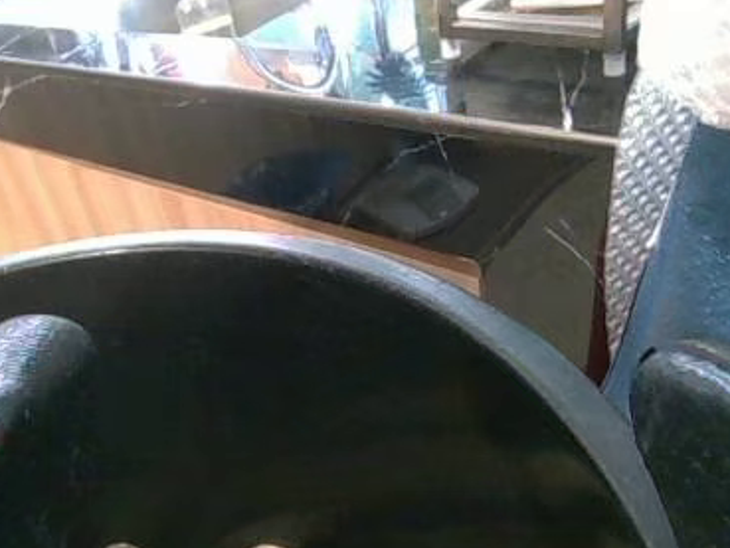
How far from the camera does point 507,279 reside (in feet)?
1.645

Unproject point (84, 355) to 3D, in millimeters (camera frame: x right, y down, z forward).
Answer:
(-33, 10, 92)

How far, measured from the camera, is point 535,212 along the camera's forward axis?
18.07 inches

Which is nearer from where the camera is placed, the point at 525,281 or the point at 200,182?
the point at 525,281

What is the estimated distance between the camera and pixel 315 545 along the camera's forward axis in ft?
0.939

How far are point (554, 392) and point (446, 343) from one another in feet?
0.109

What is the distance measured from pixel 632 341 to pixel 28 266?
278 millimetres

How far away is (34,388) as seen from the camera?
77 mm

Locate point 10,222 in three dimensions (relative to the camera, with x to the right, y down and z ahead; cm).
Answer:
(-48.6, -7.0, 106.4)

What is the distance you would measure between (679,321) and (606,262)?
0.087m

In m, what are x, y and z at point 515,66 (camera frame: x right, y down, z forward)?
(0.092, -0.128, 0.507)

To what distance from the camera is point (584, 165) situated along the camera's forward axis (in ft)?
1.408

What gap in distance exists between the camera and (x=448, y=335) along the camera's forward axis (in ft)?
0.589

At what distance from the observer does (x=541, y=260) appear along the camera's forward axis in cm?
47.8

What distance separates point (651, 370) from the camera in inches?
3.84

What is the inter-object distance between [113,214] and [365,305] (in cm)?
72.4

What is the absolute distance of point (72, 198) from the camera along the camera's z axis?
899 millimetres
